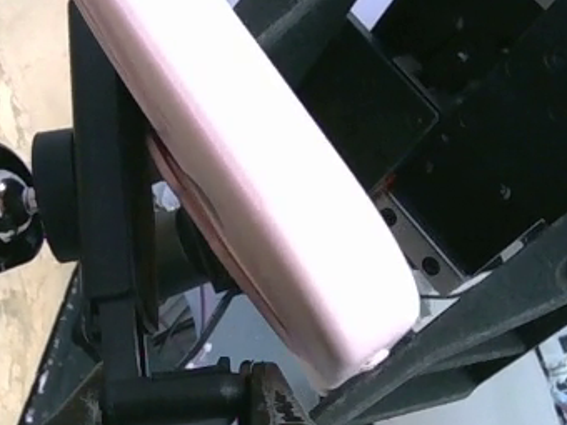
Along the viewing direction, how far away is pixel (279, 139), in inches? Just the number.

3.8

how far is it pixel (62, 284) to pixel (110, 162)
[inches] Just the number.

15.0

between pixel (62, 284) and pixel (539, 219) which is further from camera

pixel (62, 284)

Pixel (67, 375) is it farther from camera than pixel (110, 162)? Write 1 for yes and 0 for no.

1

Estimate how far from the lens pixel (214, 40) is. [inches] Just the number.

3.9

